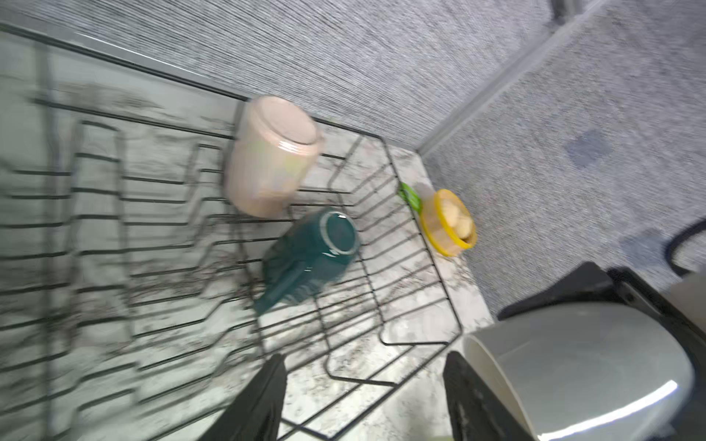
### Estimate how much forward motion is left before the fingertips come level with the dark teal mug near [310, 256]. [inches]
5.4 in

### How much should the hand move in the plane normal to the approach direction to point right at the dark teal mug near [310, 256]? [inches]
1.9 in to the left, 1.8 in down

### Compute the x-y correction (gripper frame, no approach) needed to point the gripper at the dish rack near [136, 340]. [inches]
8.0 in to the left, 4.0 in down

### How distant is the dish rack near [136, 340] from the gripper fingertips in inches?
9.7 in

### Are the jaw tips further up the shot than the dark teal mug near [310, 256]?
no

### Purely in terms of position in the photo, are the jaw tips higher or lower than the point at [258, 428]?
higher

